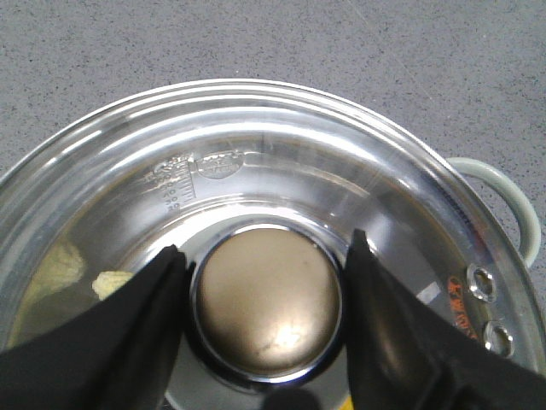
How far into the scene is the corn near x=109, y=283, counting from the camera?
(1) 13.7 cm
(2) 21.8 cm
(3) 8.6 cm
2

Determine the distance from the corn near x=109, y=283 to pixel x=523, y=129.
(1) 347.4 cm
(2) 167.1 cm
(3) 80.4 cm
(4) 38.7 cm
4

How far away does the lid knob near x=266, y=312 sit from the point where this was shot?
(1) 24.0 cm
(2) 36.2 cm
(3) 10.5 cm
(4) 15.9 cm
3

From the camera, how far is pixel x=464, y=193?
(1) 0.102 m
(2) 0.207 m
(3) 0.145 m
2

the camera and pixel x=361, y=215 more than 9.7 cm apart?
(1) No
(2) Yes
2

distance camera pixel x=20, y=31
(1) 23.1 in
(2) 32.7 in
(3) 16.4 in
3

